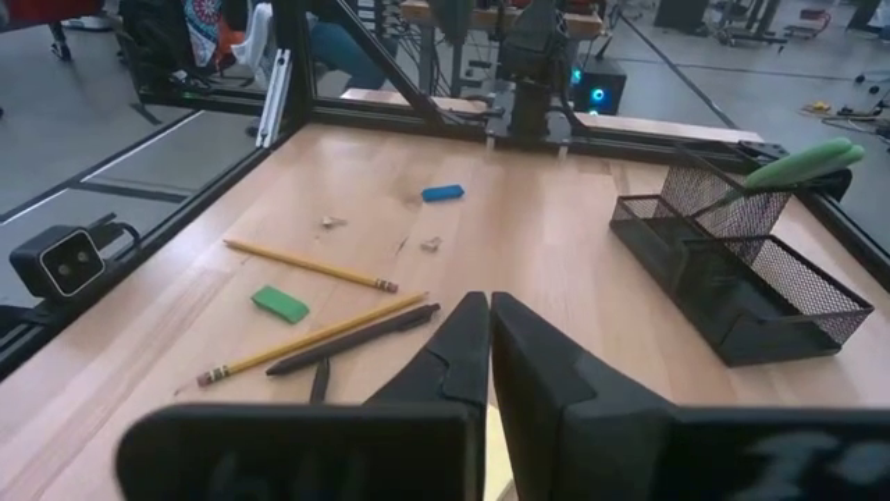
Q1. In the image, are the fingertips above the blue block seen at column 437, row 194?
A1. no

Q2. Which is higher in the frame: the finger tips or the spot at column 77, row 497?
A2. the finger tips

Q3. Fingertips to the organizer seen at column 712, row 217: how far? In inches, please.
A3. 16.3

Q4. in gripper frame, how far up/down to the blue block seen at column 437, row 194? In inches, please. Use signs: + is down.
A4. 3.0

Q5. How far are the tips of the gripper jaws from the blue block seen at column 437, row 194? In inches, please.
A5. 17.4

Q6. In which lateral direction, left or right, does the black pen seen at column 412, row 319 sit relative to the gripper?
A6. left

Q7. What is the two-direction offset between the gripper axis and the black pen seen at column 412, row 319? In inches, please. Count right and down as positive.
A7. [-1.5, 5.1]

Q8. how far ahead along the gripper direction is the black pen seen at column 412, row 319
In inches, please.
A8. 9.1

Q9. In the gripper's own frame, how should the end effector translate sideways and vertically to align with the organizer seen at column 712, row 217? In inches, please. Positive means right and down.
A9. [9.8, 2.8]

